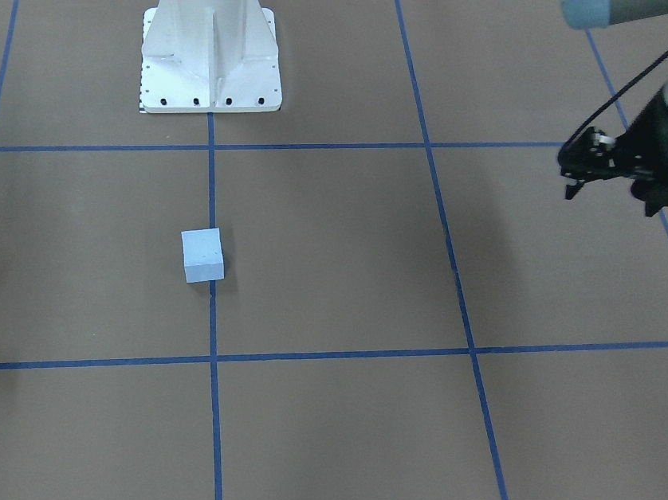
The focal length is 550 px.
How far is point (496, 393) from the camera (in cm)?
83.3
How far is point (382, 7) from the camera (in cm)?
117.2
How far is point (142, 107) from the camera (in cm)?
102.0
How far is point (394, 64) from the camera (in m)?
1.10
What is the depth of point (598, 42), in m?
1.15
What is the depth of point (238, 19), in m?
0.96
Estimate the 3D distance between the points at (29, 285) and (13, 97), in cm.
38.9
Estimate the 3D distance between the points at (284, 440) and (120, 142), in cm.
59.3
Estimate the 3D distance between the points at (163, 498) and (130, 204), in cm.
47.8
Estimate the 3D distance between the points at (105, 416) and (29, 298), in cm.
22.7
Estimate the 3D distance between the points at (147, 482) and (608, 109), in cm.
111.1
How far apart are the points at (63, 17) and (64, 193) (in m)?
0.43
